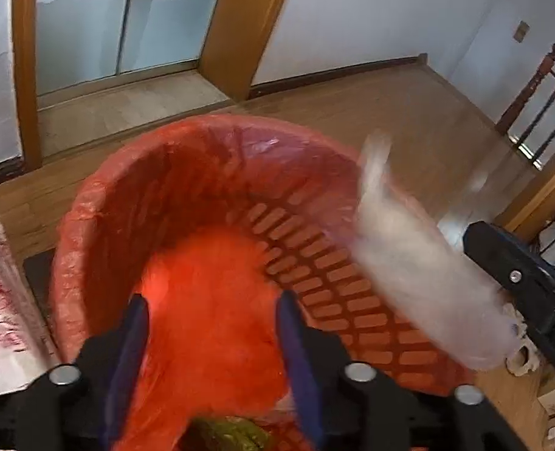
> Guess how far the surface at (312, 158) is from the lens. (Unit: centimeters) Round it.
About 31 centimetres
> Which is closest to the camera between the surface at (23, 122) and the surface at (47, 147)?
The surface at (23, 122)
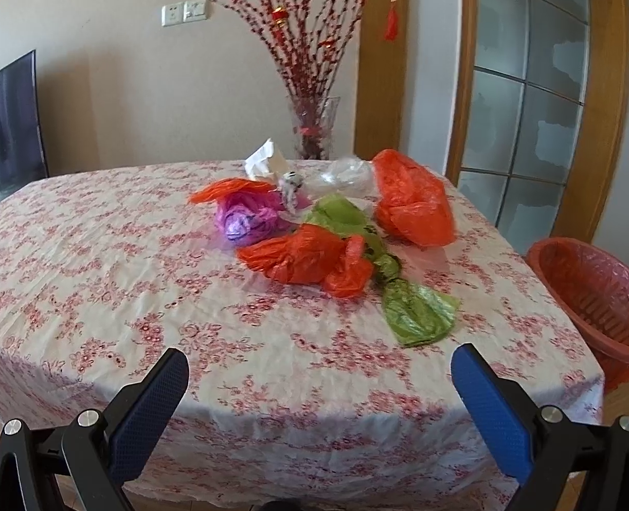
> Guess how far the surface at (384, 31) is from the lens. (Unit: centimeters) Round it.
About 83 centimetres
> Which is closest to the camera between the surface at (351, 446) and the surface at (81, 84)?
The surface at (351, 446)
